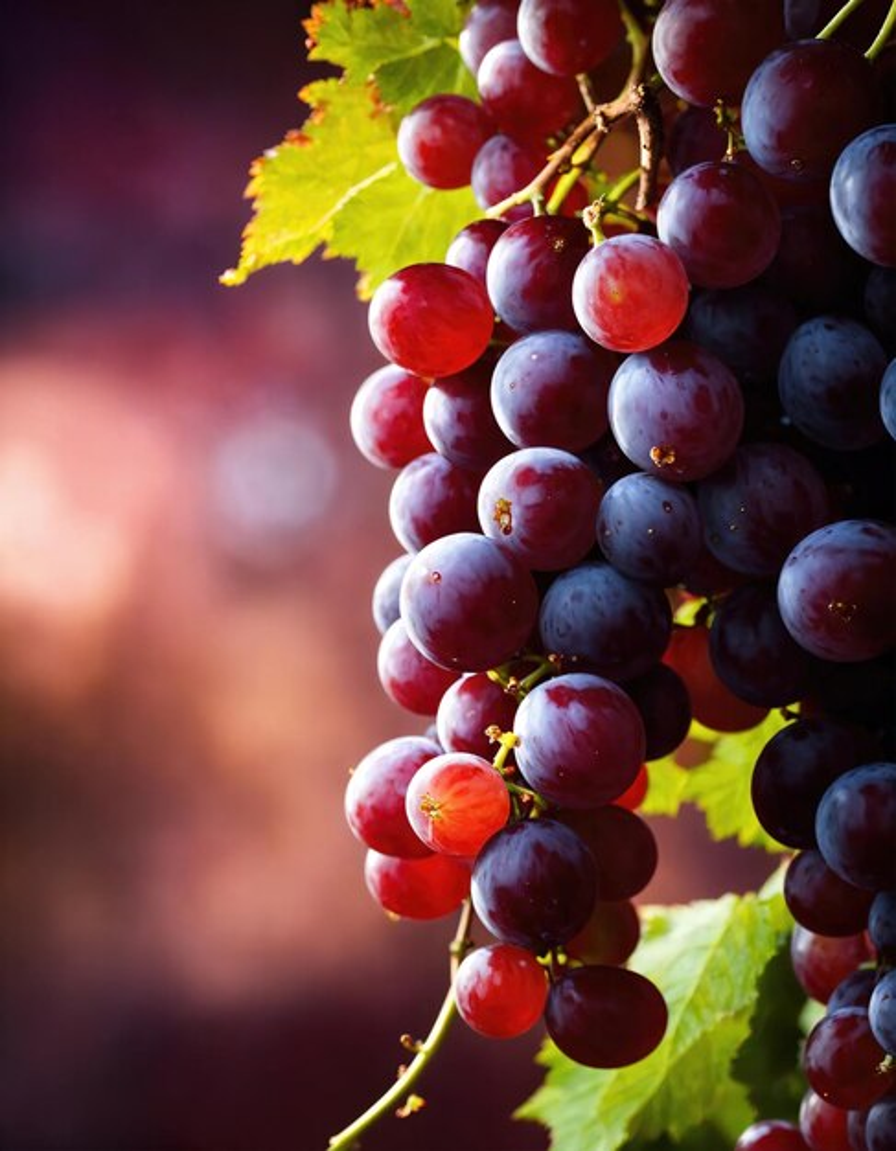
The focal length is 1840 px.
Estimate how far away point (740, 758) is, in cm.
34.4
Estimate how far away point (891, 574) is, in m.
0.253
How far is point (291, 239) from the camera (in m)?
0.336
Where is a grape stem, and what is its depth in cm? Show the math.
Location: (420, 1052)
Endpoints: (354, 1150), (471, 909)
Apparent size = sqrt((471 - 354)^2 + (1150 - 909)^2) = 268 px
Actual size: about 4.1 cm
Depth = focal length * actual size / apparent size = 1840 * 4.1 / 268 = 28.1 cm
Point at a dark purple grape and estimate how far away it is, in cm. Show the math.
Location: (676, 410)
Endpoints: (641, 352), (711, 471)
Apparent size = sqrt((711 - 641)^2 + (471 - 352)^2) = 138 px
Actual size: about 2.0 cm
Depth = focal length * actual size / apparent size = 1840 * 2.0 / 138 = 26.7 cm
